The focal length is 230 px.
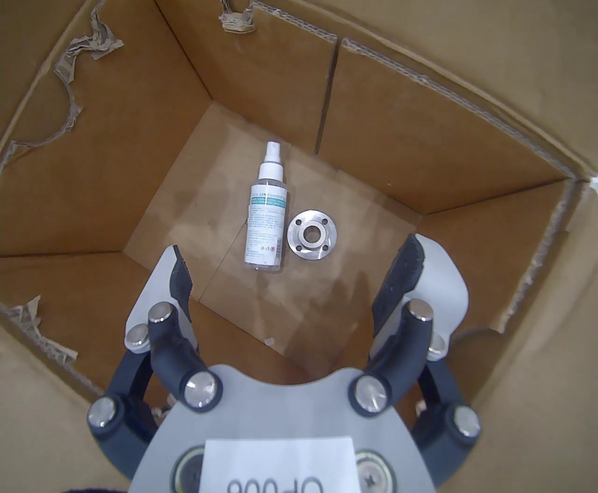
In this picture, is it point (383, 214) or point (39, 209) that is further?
point (383, 214)

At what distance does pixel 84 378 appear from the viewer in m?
0.117

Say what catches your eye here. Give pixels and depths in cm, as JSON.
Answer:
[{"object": "round metal flange", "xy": [311, 235], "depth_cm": 25.9}, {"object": "small spray bottle", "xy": [267, 214], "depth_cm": 22.9}]

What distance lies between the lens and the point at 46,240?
0.174m

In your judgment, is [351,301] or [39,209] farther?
[351,301]

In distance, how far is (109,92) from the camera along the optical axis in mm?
159

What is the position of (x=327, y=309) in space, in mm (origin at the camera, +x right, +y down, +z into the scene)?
(44, 81, 257)

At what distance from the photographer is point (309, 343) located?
25.8 cm

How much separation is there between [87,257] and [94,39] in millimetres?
187

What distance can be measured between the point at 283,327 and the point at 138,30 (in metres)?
0.296

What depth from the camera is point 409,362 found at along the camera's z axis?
64 millimetres

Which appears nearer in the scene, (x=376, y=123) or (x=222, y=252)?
(x=376, y=123)

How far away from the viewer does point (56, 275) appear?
0.169 meters

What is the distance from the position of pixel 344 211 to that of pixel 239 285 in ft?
0.489

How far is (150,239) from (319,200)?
208 millimetres

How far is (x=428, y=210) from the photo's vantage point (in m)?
0.231

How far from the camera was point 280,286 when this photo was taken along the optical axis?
262 mm

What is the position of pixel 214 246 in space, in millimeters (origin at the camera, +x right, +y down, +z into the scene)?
(-88, 10, 267)
